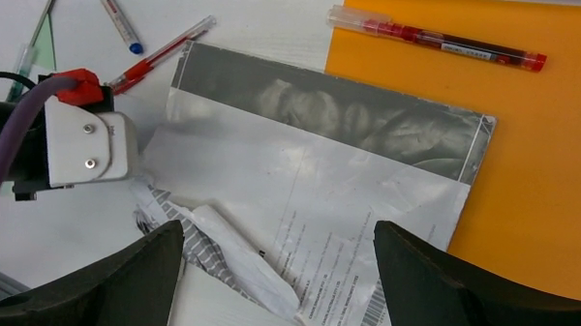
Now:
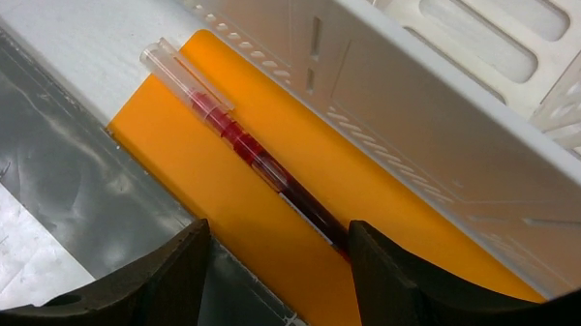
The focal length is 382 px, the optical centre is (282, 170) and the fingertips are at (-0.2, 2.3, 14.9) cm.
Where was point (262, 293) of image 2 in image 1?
[454, 111]
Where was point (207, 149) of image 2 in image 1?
[386, 49]
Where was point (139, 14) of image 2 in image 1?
[311, 5]
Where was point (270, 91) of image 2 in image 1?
out of view
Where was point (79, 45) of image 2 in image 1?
[288, 41]
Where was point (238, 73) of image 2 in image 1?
out of view
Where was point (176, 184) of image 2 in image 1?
[375, 81]
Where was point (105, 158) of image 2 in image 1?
[333, 87]
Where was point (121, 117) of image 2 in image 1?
[329, 63]
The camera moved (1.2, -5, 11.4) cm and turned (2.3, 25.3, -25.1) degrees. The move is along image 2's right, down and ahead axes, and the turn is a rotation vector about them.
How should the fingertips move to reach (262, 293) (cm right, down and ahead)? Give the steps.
Same point in image 1: (454, 111)
Lens distortion: small
Corrected for the turn = (454, 111) rotated by (-2.3, -25.3, 25.1) degrees = (284, 167)
Shift in y = 167 - 293 = -126 px
Pixels from centre = 167 - 170 = -3 px
Depth = (focal length * move down - pixels from centre * move ahead) / shift = (382 * (-5) - (-3) * 11.4) / (-126) = (-1910 - (-34.2)) / (-126) = -1875.8 / (-126) = 14.9 cm
Right of the camera = (x - centre x) * depth / focal length = (262 - 282) * 14.9 / 382 = -0.8 cm
Down from the camera = (y - centre y) * depth / focal length = (293 - 170) * 14.9 / 382 = 4.8 cm
From the fingertips = (right, down, depth) - fingertips = (-0.8, 4.8, 14.9) - (-0.2, 2.3, 14.9) = (-0.6, 2.5, 0.0) cm
Between the fingers? maybe
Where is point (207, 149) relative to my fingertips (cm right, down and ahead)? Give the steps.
Same point in image 1: (386, 49)
Lens distortion: small
Corrected for the turn = (386, 49) rotated by (-2.3, -25.3, 25.1) degrees = (255, 87)
Shift in y = 87 - 149 = -62 px
Pixels from centre = 87 - 170 = -83 px
Depth = (focal length * move down - pixels from centre * move ahead) / shift = (382 * (-5) - (-83) * 11.4) / (-62) = (-1910 - (-946.2)) / (-62) = -963.8 / (-62) = 15.5 cm
Right of the camera = (x - centre x) * depth / focal length = (207 - 282) * 15.5 / 382 = -3.0 cm
Down from the camera = (y - centre y) * depth / focal length = (149 - 170) * 15.5 / 382 = -0.9 cm
From the fingertips = (right, down, depth) - fingertips = (-3.0, -0.9, 15.5) - (-0.2, 2.3, 14.9) = (-2.8, -3.2, 0.6) cm
Between the fingers? no
